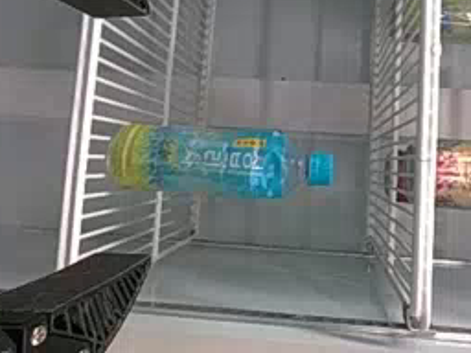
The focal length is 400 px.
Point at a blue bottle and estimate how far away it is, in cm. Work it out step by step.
Location: (243, 164)
Opposite edges: (109, 158), (333, 166)
Size in pixels = sqrt((333 - 109)^2 + (166 - 158)^2) = 224 px
True size: about 20.9 cm
Depth = focal length * true size / size in pixels = 400 * 20.9 / 224 = 37.3 cm
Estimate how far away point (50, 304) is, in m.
0.122
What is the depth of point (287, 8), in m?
0.692
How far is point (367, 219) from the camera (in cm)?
64.9
